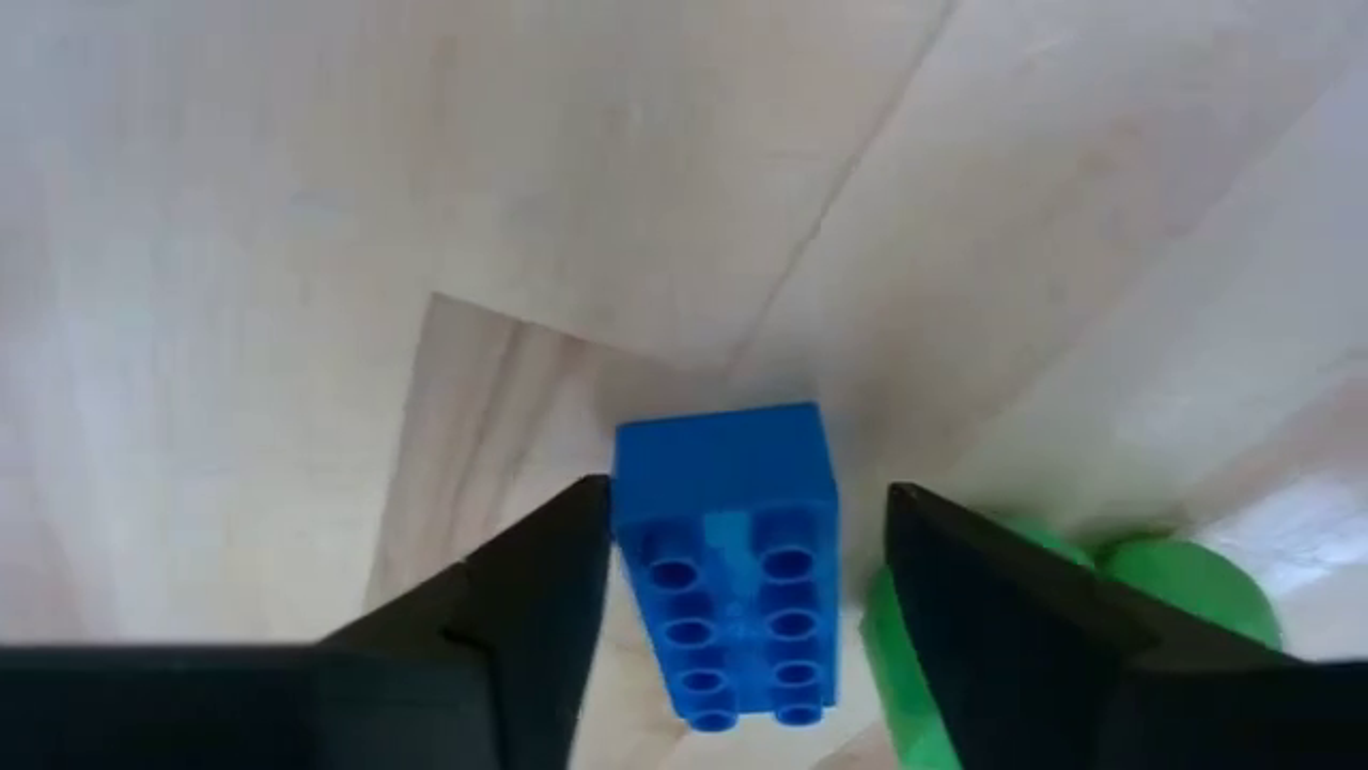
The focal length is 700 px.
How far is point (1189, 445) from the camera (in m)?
0.116
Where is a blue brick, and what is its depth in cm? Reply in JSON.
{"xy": [723, 482], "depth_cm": 9.5}
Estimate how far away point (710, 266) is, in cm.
9.2
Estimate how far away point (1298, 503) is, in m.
0.126
